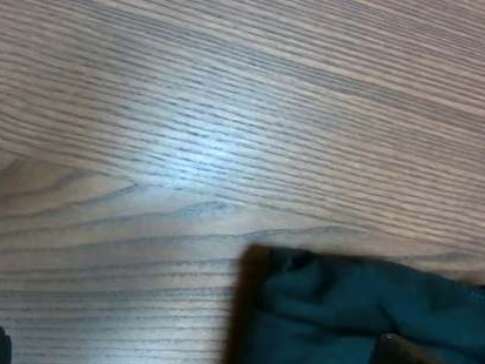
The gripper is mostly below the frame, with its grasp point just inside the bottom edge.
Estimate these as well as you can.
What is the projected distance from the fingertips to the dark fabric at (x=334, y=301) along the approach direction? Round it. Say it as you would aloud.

Eleven centimetres.

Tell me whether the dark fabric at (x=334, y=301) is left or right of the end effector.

Right.

